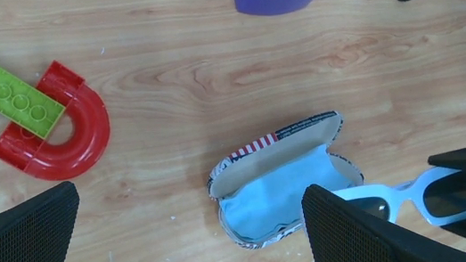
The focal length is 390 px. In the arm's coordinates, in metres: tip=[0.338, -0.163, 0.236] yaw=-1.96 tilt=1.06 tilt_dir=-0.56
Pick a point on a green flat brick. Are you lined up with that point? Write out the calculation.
Green flat brick: at (0, 91)
Where the gripper would land, going straight down: (117, 195)
Error right in the image ≈ -0.104 m
Error up in the image ≈ 0.082 m
Image right, in the arm's axes = (cos(yaw), sin(yaw)) = (cos(-1.96), sin(-1.96)) = (-0.379, -0.925)
Image up, in the arm's axes = (-sin(yaw), cos(yaw)) = (0.925, -0.379)
Move = error right × image right + error up × image up = -0.104 × (-0.379, -0.925) + 0.082 × (0.925, -0.379) = (0.115, 0.065) m
Goal = tip + move = (0.338, -0.163) + (0.115, 0.065) = (0.453, -0.098) m
Length of the move = √(0.115² + 0.065²) = 0.132 m
Lined up (within 0.02 m)? 0.132 ≥ 0.02, so no
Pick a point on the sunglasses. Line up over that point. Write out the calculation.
Sunglasses: at (429, 192)
Where the gripper would land, going straight down: (117, 195)
Error right in the image ≈ 0.199 m
Error up in the image ≈ 0.006 m
Image right, in the arm's axes = (cos(yaw), sin(yaw)) = (cos(-1.96), sin(-1.96)) = (-0.379, -0.925)
Image up, in the arm's axes = (-sin(yaw), cos(yaw)) = (0.925, -0.379)
Move = error right × image right + error up × image up = 0.199 × (-0.379, -0.925) + 0.006 × (0.925, -0.379) = (-0.070, -0.186) m
Goal = tip + move = (0.338, -0.163) + (-0.070, -0.186) = (0.268, -0.349) m
Length of the move = √((-0.070)² + (-0.186)²) = 0.199 m
Lined up to begin with (within 0.02 m)? 0.199 ≥ 0.02, so no
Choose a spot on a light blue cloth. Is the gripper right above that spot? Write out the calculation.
Light blue cloth: at (269, 192)
Where the gripper would land, going straight down: (117, 195)
Error right in the image ≈ 0.153 m
Error up in the image ≈ 0.007 m
Image right, in the arm's axes = (cos(yaw), sin(yaw)) = (cos(-1.96), sin(-1.96)) = (-0.379, -0.925)
Image up, in the arm's axes = (-sin(yaw), cos(yaw)) = (0.925, -0.379)
Move = error right × image right + error up × image up = 0.153 × (-0.379, -0.925) + 0.007 × (0.925, -0.379) = (-0.052, -0.144) m
Goal = tip + move = (0.338, -0.163) + (-0.052, -0.144) = (0.286, -0.307) m
Length of the move = √((-0.052)² + (-0.144)²) = 0.153 m
Lined up (within 0.02 m)? 0.153 ≥ 0.02, so no
